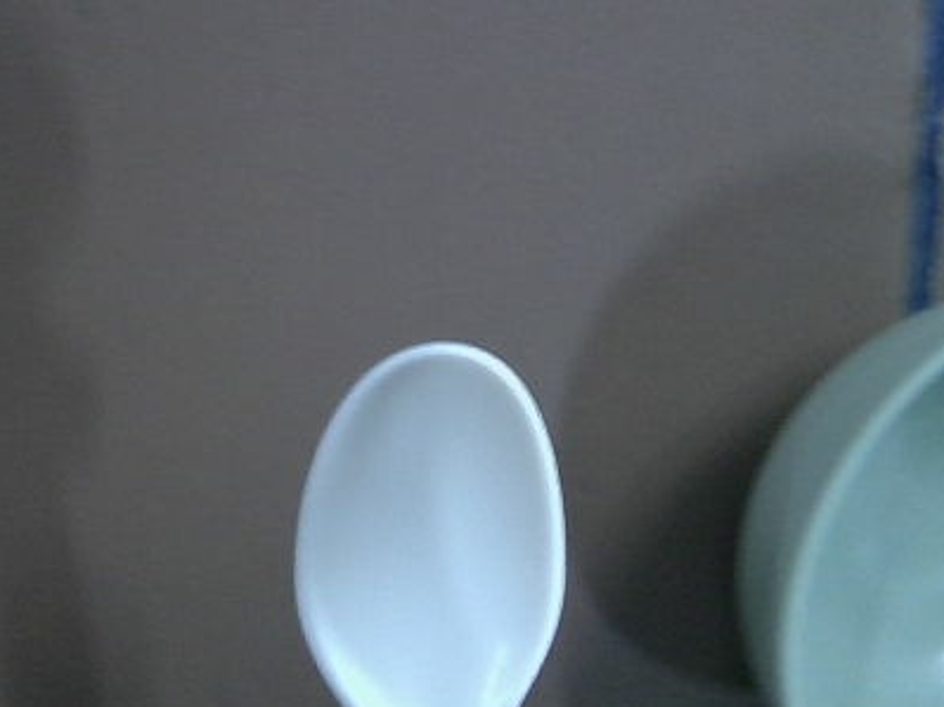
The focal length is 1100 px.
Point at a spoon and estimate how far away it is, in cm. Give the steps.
Pixel: (431, 526)
Edges: (299, 605), (559, 605)
Span in the image = 559 - 299 = 260 px
Real span ≈ 3.4 cm
Depth = focal length · real span / span in the image = 1100 · 3.4 / 260 = 14.4 cm
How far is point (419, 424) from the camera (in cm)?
15.1
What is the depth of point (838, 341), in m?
0.271
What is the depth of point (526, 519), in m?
0.147
